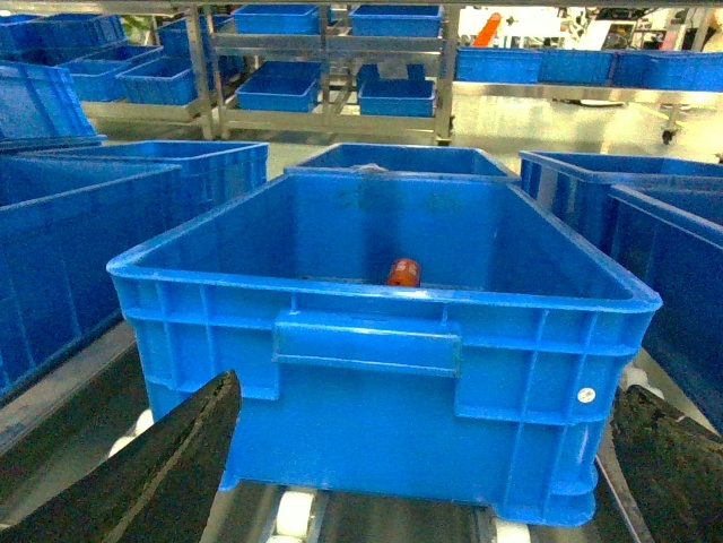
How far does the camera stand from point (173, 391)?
0.977 feet

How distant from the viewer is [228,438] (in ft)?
0.312

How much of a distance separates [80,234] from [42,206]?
0.205 ft

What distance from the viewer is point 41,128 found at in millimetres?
1008

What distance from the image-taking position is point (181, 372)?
0.291 m

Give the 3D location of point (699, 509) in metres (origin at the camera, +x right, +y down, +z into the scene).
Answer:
(0.055, 0.038, 0.075)

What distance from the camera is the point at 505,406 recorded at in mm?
279

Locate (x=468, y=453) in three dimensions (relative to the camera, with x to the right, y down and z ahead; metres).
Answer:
(0.066, 0.114, 0.298)

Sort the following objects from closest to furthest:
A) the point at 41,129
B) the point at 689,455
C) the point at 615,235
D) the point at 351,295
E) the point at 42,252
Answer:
the point at 689,455 < the point at 351,295 < the point at 42,252 < the point at 615,235 < the point at 41,129

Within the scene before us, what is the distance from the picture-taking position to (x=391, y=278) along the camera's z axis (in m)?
0.628

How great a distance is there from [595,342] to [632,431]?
180mm

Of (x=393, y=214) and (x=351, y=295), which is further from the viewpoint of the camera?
(x=393, y=214)

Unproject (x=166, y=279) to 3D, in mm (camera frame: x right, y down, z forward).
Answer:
(-116, 0, 260)

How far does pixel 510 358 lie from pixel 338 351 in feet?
0.328

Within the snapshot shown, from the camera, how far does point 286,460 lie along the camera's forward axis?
31.6 cm

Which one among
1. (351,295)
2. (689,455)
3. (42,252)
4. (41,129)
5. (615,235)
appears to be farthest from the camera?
(41,129)

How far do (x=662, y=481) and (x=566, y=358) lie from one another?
0.613ft

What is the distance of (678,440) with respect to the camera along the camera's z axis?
0.258ft

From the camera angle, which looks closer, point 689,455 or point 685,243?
point 689,455

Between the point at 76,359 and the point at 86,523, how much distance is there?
0.456 meters

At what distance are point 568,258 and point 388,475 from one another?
228 millimetres

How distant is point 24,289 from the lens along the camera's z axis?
432 millimetres
